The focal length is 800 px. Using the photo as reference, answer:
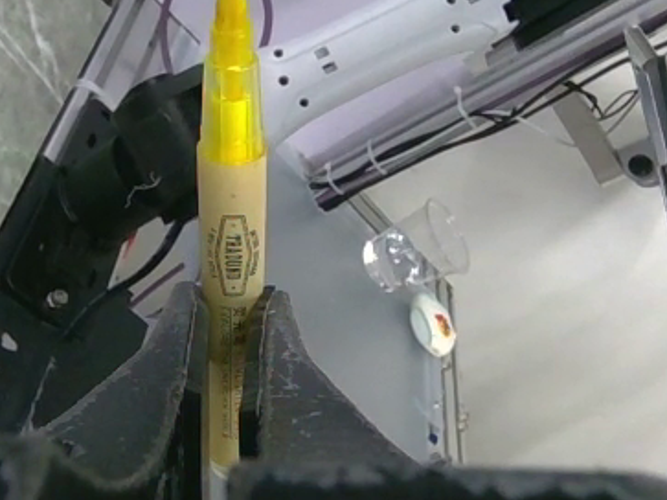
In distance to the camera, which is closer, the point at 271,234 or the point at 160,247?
the point at 160,247

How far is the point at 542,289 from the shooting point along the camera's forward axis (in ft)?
4.30

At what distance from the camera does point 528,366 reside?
1488 mm

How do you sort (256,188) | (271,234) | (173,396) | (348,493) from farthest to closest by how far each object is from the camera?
(271,234) → (256,188) → (173,396) → (348,493)

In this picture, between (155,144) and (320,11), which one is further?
(320,11)

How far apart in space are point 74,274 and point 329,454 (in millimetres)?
472

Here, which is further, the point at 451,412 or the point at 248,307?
the point at 451,412

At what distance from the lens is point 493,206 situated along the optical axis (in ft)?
3.80

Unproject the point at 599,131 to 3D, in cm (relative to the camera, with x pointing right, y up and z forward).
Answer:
(27.9, 12.5, 85.2)

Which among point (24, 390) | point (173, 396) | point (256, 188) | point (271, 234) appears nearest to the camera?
point (173, 396)

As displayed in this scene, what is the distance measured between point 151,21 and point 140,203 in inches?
11.57

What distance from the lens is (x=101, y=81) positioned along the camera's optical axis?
2.086ft

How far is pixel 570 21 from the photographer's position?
512 millimetres

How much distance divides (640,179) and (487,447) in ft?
3.23

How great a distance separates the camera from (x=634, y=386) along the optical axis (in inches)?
60.74

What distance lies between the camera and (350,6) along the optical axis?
764mm

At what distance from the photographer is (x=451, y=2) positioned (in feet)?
1.63

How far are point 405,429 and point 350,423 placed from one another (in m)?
0.76

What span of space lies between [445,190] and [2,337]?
755 mm

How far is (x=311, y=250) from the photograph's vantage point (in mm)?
809

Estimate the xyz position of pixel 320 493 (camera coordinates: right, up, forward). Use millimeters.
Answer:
(-1, -10, 34)

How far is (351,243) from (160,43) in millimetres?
307

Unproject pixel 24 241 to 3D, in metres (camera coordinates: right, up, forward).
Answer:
(-0.198, 0.005, 0.494)
